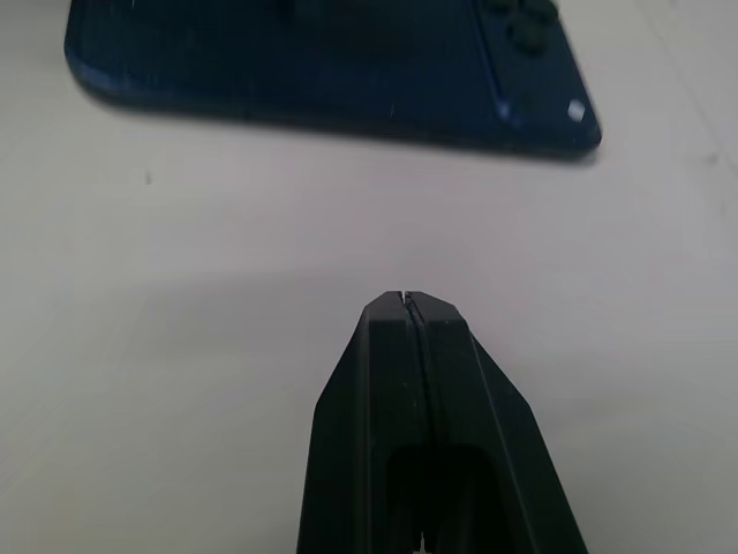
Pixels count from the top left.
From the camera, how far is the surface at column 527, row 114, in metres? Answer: 0.165
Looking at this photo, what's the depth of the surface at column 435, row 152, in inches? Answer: 6.0
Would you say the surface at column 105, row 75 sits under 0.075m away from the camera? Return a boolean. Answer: false
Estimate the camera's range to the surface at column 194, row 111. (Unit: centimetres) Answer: 12.9
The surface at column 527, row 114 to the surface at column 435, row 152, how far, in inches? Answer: 1.6
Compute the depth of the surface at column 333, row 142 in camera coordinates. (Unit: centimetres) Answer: 14.0
